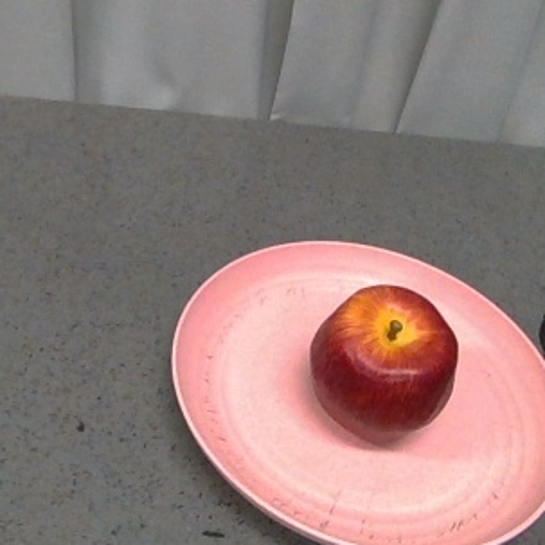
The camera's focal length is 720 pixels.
Input: After mirroring the image top-to-bottom, is the apple on the left or right side?
Output: right
Input: Is a small leftward camera yaw a good way to centre the apple?
Output: no
Input: If you rescaled a life-size picture of the apple to the real size of the plate near [461, 488], would it get smaller?
Output: no
